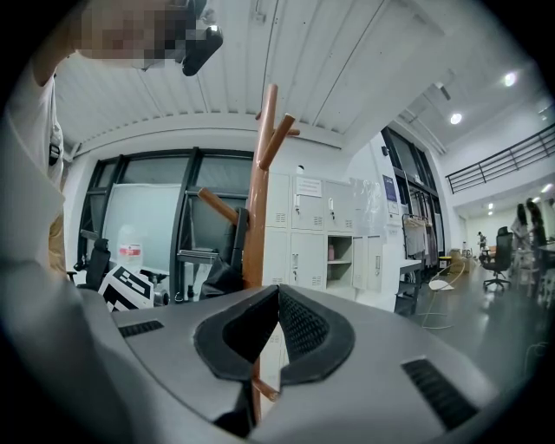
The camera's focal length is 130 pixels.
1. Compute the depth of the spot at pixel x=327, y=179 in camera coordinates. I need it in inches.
41.5 in
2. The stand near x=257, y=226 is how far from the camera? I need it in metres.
0.202 m
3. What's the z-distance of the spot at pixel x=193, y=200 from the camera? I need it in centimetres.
155.5 cm
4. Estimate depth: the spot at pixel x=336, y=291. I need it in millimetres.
910 mm
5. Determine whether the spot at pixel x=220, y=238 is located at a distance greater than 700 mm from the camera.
yes
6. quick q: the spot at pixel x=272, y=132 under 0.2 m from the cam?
no
